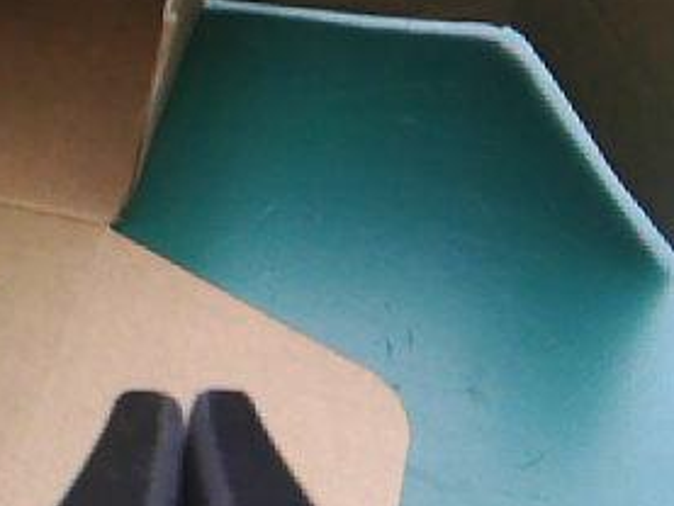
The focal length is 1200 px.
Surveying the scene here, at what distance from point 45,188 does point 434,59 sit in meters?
0.134

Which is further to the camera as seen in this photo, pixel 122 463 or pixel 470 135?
pixel 470 135

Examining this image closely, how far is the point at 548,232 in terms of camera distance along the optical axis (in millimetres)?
364

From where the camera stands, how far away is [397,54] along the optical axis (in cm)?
39.9

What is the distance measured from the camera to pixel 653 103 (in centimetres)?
34.1

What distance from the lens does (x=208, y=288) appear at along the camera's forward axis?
0.344 m

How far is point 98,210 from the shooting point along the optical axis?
35.6 cm

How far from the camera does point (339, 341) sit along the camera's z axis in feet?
1.113

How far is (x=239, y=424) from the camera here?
11.1 cm

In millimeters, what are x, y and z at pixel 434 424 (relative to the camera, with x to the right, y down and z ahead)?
(25, 45, 328)

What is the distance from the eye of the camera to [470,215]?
14.40 inches

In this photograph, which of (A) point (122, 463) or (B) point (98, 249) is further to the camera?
(B) point (98, 249)

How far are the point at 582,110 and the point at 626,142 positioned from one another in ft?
0.077

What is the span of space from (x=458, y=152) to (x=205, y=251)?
86 mm

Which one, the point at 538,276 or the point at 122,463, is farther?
the point at 538,276

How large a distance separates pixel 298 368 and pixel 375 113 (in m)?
0.095

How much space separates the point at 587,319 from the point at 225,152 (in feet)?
0.381

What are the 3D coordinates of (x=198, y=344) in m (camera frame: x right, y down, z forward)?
(-0.038, 0.025, 0.335)

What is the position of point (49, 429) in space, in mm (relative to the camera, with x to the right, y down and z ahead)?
(-76, 47, 318)

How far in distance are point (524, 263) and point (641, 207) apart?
0.041 metres

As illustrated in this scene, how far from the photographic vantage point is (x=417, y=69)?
39.6 cm
